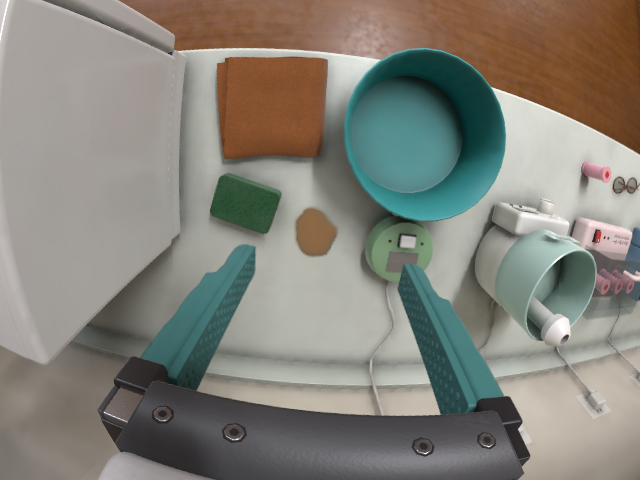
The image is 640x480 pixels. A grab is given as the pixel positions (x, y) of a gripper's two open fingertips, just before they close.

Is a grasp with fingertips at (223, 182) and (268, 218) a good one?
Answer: No

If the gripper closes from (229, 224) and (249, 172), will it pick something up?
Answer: Yes

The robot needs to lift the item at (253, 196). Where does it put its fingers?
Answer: [[239, 226], [255, 174]]

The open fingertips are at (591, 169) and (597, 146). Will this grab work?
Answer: No

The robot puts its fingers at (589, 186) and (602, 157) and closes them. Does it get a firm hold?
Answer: Yes

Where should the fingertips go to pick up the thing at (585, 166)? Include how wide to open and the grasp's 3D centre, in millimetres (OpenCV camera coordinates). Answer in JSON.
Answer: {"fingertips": [[594, 184], [597, 159]], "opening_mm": 52, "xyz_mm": [544, -134, 419]}

